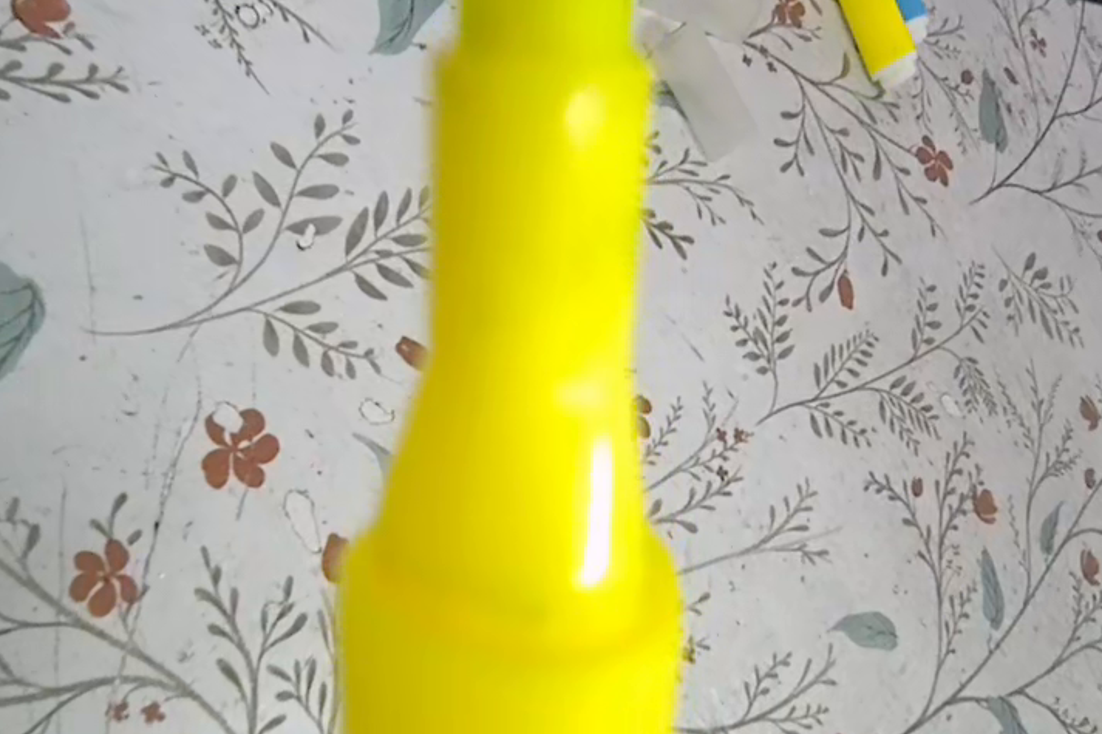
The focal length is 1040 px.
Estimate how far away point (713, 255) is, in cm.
28.6
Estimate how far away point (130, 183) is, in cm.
20.7
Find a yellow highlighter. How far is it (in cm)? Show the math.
Location: (512, 592)
Edge pixels: (342, 589), (679, 589)
Apparent size = 679 − 342 = 337 px
Actual size ≈ 1.6 cm
Distance = focal length × actual size ÷ apparent size = 1040 × 1.6 ÷ 337 = 4.9 cm
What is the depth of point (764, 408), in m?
0.283
